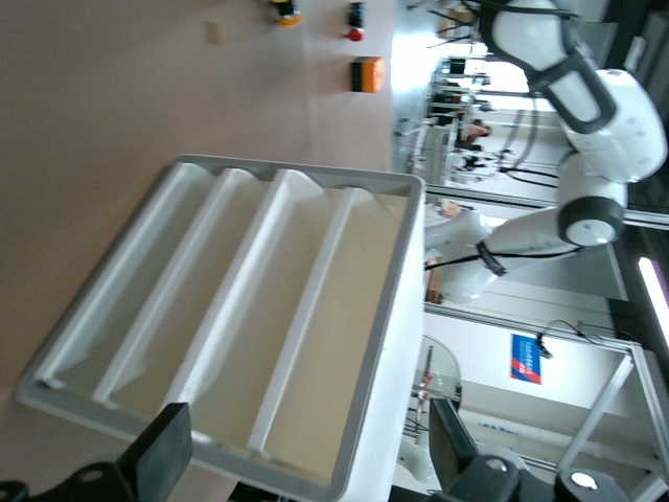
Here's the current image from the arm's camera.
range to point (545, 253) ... 81.3 cm
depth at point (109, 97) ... 37.3 cm
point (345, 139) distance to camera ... 105.5 cm
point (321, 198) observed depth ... 42.0 cm
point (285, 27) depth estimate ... 66.5 cm
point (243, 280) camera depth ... 35.4 cm
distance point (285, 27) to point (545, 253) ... 64.4 cm
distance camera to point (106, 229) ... 39.3 cm
